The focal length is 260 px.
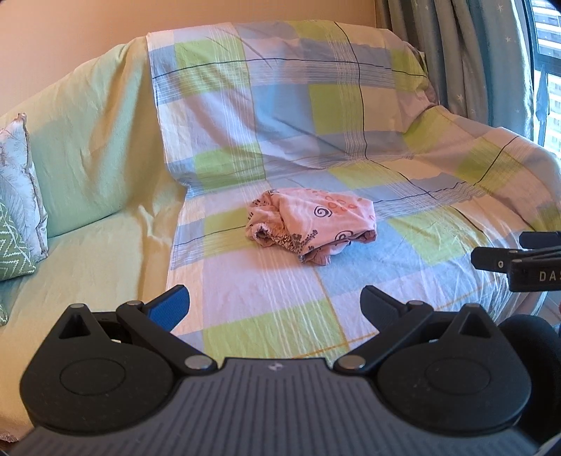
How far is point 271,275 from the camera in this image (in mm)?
375

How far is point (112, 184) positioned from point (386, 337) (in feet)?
2.36

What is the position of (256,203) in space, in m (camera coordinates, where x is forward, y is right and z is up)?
(0.525, -0.043, 0.041)

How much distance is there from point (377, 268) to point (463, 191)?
1.239 feet

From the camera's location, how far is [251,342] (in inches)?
11.51

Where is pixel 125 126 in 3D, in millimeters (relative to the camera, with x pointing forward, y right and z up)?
(530, -367, 238)

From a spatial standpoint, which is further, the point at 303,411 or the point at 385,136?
the point at 385,136

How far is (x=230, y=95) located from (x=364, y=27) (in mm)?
528

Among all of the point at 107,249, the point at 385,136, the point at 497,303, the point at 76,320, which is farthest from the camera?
the point at 385,136

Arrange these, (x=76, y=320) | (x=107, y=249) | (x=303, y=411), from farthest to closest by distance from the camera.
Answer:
(x=107, y=249) → (x=76, y=320) → (x=303, y=411)

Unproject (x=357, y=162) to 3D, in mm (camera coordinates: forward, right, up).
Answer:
(731, 232, 181)

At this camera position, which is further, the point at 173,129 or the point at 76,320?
the point at 173,129

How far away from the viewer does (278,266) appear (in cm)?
39.0

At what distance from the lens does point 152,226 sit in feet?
1.95

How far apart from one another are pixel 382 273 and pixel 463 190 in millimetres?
383

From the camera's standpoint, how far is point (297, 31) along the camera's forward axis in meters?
0.57

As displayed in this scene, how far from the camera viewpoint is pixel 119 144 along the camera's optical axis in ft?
1.79

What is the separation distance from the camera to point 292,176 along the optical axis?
0.68 m

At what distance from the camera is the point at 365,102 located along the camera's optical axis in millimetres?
689

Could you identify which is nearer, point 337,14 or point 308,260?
point 308,260

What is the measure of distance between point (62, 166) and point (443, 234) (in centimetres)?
87.7

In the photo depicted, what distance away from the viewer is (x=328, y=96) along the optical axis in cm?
64.7

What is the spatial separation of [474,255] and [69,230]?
870mm
